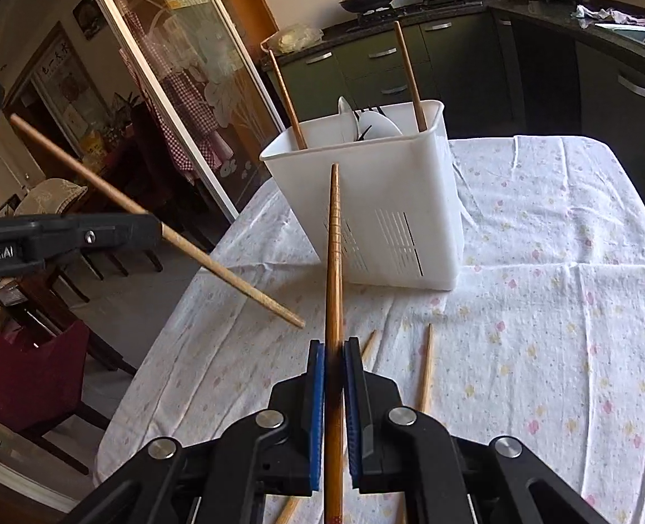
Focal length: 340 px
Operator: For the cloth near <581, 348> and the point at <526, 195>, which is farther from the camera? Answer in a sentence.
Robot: Between the cloth near <581, 348> and the point at <526, 195>, the object deeper in the scene is the point at <526, 195>.
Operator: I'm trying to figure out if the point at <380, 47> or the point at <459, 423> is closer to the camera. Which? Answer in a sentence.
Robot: Of the point at <459, 423> and the point at <380, 47>, the one nearer the lens is the point at <459, 423>.
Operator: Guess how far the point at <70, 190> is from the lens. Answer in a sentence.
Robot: Along the camera's viewing axis, the point at <70, 190> is 1572 mm out.
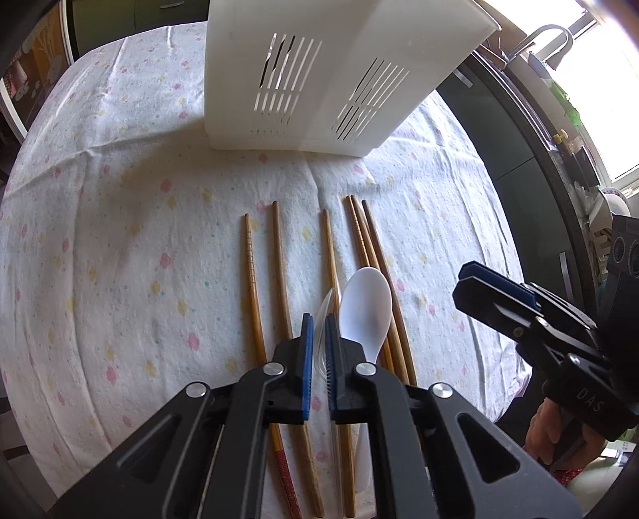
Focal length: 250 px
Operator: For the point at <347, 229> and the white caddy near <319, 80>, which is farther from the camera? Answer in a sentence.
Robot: Between the point at <347, 229> and the white caddy near <319, 80>, the object deeper in the scene is the point at <347, 229>.
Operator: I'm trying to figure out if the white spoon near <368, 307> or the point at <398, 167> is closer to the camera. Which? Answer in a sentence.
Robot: Of the point at <398, 167> and the white spoon near <368, 307>, the one nearer the lens is the white spoon near <368, 307>.
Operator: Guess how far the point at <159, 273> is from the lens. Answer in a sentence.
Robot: Along the camera's viewing axis, the point at <159, 273> is 120 mm out.
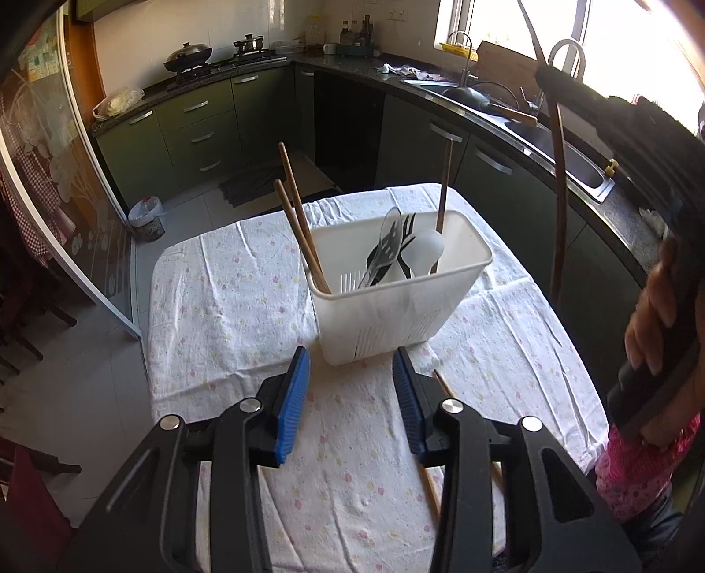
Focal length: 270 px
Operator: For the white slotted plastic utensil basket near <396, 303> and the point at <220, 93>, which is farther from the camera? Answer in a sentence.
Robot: Between the white slotted plastic utensil basket near <396, 303> and the point at <220, 93>, the object deeper in the scene is the point at <220, 93>.
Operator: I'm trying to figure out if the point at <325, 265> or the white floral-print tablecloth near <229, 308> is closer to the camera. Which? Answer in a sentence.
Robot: Of the white floral-print tablecloth near <229, 308> and the point at <325, 265>, the one nearer the lens is the point at <325, 265>.
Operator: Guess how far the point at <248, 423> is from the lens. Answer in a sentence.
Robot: Along the camera's viewing axis, the point at <248, 423> is 70 mm out.
